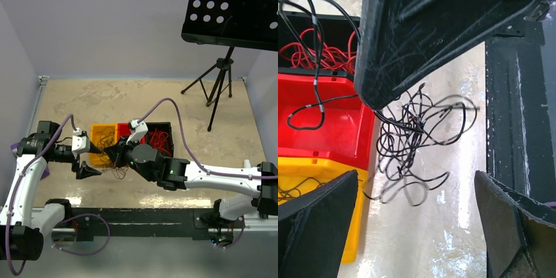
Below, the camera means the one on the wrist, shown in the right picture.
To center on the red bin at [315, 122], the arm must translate left.
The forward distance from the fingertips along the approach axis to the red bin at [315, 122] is 19.6 centimeters.
